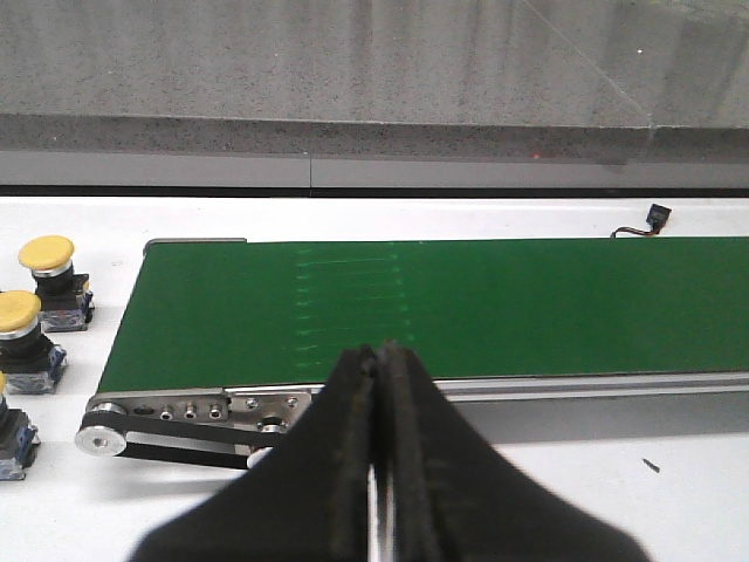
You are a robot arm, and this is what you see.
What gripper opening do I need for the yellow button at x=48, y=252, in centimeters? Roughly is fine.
Roughly 4 cm
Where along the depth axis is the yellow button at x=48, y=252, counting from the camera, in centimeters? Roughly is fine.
Roughly 44 cm
